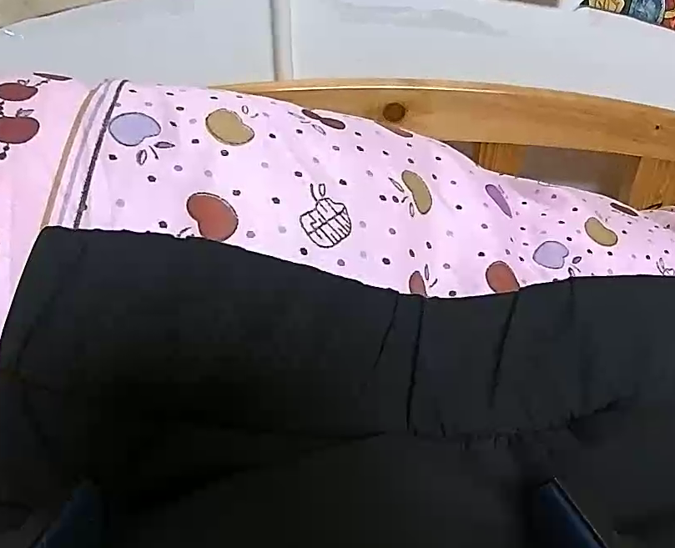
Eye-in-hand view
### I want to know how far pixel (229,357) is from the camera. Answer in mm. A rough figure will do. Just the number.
114

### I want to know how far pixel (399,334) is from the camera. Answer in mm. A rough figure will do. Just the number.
127

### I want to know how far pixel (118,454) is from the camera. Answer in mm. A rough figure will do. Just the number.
103

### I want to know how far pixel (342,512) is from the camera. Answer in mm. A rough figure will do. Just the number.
102

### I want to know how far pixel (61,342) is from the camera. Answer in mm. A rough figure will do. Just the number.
106

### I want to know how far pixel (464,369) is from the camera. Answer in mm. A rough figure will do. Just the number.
127

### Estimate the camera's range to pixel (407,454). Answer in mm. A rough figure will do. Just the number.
115

